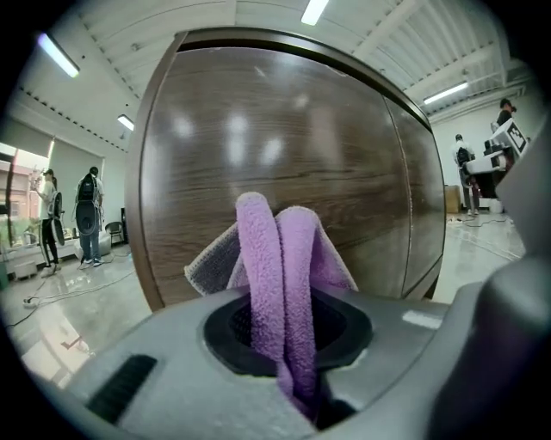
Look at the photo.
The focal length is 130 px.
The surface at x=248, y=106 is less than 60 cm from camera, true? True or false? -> true
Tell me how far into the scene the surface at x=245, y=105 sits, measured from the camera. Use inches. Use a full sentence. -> Along the camera's viewing axis, the surface at x=245, y=105 is 11.1 in out.
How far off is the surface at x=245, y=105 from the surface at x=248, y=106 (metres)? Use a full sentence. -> The distance separating the surface at x=248, y=106 and the surface at x=245, y=105 is roughly 0.008 m.
